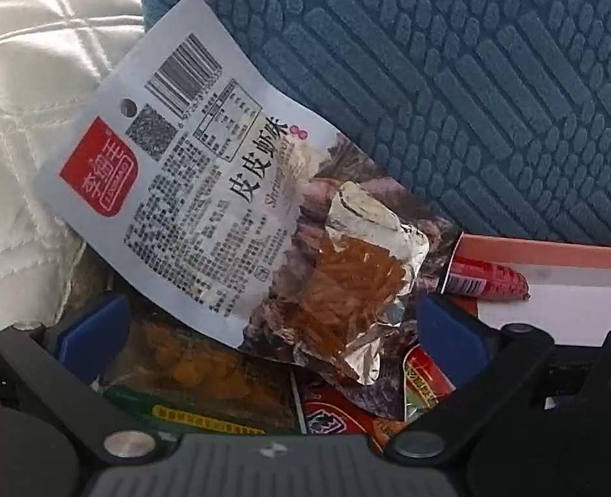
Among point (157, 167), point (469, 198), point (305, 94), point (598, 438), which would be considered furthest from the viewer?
point (469, 198)

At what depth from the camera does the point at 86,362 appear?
10.1 cm

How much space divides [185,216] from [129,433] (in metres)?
0.129

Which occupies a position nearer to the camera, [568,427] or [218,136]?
[568,427]

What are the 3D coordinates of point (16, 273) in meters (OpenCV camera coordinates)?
(-0.082, 0.009, 0.122)

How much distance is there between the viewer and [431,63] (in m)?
0.210

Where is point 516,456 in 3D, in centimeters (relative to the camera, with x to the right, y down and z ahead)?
(3.0, 3.0, 6.0)

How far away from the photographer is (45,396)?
0.069 m

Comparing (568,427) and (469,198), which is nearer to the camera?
(568,427)

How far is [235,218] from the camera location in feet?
0.641

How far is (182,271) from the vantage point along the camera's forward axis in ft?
0.593

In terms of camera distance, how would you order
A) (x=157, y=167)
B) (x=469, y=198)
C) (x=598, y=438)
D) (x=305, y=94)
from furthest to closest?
(x=469, y=198) → (x=305, y=94) → (x=157, y=167) → (x=598, y=438)

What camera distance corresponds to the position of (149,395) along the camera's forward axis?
0.508 feet

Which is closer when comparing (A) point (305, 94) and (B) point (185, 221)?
(B) point (185, 221)

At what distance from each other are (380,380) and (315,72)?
143mm

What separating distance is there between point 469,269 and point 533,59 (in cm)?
11.4

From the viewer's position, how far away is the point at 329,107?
225 millimetres

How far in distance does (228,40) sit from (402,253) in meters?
0.130

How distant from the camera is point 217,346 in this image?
0.610 feet

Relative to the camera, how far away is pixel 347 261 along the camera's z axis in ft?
0.721

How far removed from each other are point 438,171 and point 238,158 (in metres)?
0.109

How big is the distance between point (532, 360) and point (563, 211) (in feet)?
0.709

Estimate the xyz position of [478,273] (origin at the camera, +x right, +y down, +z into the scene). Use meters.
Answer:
(0.094, 0.015, 0.255)
